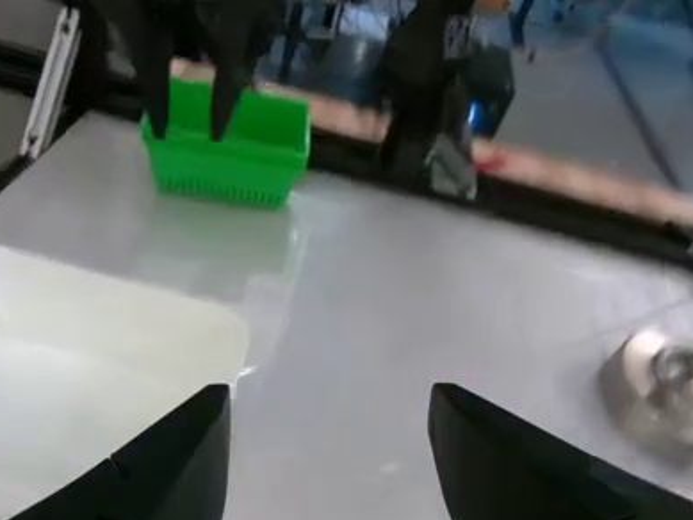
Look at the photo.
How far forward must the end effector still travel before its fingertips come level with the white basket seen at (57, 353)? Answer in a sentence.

Along the tool axis, the white basket seen at (57, 353) sits beyond the tool tip by 27.5 cm.

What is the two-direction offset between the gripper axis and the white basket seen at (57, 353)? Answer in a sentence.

To line the gripper up with the white basket seen at (57, 353) in its own frame, it should move 17.5 cm left and 10.8 cm down.

